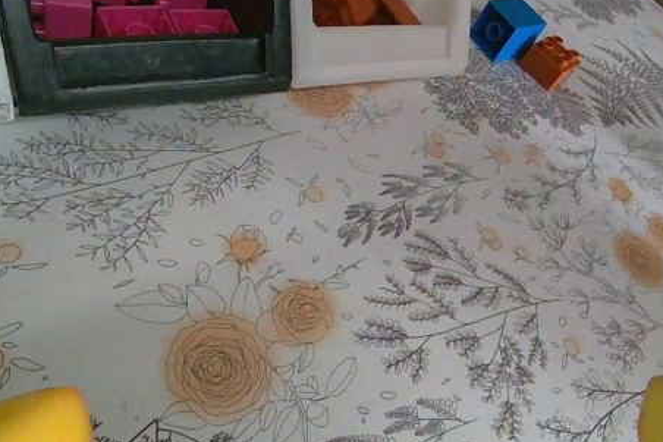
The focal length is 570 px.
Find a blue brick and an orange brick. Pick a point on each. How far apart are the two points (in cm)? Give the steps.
Blue brick: at (509, 25), depth ≈ 40.4 cm
Orange brick: at (552, 65), depth ≈ 41.4 cm
Offset across the image ≈ 4.2 cm
Depth offset = 41.4 - 40.4 = 1.0 cm
Straight-line distance = sqrt(offset across the image^2 + depth offset^2) = sqrt(4.2^2 + 1.0^2) = 4.3 cm
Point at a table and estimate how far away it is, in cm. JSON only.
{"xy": [392, 291], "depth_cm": 26.5}
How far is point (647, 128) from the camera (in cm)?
44.4
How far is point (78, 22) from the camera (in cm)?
25.7
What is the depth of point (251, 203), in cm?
26.6
